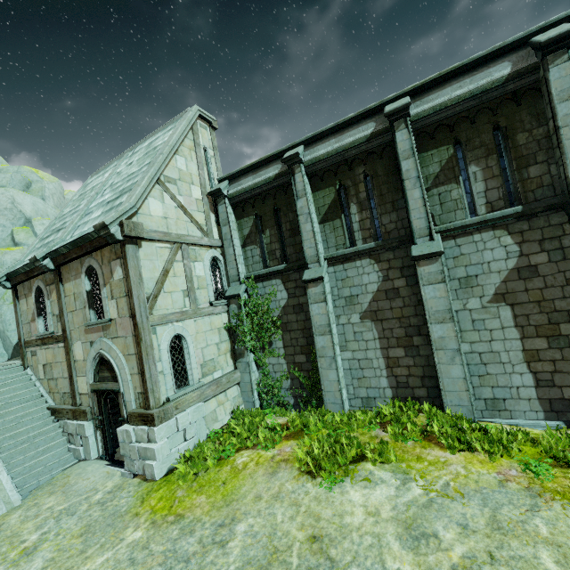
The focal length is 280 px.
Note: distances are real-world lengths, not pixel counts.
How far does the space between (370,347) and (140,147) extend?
13.7 meters

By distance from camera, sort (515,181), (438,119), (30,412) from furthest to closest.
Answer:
(30,412)
(438,119)
(515,181)

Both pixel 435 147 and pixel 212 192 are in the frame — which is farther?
pixel 212 192

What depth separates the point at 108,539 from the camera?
20.6ft

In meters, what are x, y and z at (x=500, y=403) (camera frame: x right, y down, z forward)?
(5.99, 3.30, 7.90)

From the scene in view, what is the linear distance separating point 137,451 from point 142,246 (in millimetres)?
6153

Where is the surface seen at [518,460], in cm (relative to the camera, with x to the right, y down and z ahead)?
(482, 361, 588)

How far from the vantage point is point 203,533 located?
5.93m

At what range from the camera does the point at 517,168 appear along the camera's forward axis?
7883 mm

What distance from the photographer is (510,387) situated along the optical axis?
308 inches

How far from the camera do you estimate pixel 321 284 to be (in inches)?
397

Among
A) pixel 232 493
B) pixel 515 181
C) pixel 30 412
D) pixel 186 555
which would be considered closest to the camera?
pixel 186 555

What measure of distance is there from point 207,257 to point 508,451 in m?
10.8

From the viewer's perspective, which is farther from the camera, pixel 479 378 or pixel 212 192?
pixel 212 192

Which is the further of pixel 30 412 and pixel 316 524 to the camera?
pixel 30 412

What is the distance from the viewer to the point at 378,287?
9656 millimetres

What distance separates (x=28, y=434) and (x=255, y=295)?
9470 mm

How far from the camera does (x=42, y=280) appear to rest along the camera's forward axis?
11.5 metres

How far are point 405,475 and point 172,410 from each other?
6560 mm

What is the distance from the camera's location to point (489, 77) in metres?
8.01

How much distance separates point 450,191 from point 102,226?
407 inches

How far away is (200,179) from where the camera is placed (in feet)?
40.0

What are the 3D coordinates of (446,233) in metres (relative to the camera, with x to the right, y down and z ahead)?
(4.92, -1.56, 8.67)
